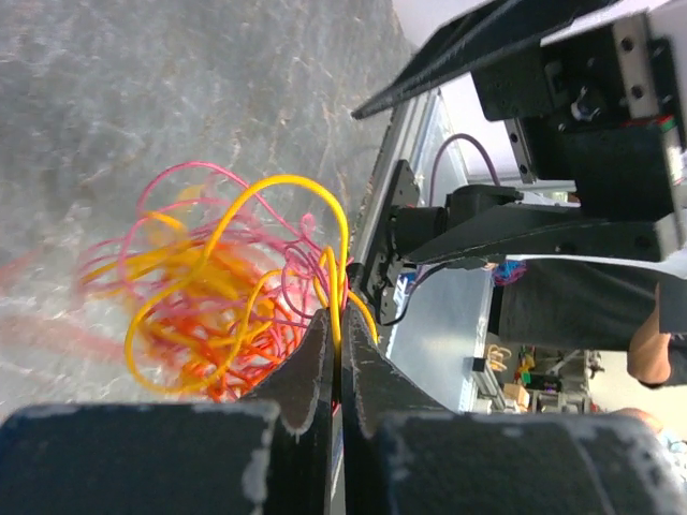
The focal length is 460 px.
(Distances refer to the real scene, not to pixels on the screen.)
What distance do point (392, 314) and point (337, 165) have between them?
0.204 meters

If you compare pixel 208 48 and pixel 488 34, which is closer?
pixel 488 34

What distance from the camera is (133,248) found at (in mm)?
273

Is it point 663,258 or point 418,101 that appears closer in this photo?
point 663,258

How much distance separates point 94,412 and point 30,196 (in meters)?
0.235

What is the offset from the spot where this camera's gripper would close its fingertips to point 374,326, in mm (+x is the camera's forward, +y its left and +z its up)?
(387, -37, -60)

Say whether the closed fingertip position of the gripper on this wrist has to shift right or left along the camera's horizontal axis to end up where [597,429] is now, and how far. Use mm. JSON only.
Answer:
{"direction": "right", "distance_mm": 20}

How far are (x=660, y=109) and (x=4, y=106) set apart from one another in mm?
292

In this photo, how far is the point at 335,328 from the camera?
0.122m

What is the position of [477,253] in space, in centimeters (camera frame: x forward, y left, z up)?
(24.8, -7.2, 0.2)

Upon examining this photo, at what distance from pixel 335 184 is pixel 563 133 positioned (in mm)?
269

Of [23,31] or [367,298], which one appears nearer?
[23,31]

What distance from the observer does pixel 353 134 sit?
0.507 metres

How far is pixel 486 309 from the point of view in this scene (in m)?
1.030

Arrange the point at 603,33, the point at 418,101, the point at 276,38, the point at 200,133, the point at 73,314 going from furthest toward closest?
the point at 418,101 → the point at 276,38 → the point at 200,133 → the point at 73,314 → the point at 603,33

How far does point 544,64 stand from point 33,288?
0.271 meters

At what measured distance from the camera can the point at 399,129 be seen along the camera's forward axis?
24.60 inches

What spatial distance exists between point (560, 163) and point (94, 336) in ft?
0.915

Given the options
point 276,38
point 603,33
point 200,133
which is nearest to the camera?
point 603,33

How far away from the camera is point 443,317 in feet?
2.529

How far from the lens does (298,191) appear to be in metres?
0.418

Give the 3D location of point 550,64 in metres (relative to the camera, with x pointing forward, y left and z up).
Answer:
(0.220, -0.099, 0.093)

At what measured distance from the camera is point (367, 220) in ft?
1.783

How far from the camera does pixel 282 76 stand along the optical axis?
39.8cm

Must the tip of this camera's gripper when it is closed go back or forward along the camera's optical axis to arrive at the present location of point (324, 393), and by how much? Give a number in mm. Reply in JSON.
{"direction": "back", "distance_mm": 66}

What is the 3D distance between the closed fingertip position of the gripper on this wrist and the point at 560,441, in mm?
119

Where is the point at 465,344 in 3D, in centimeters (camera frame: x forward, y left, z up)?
(88.3, -23.3, -16.7)
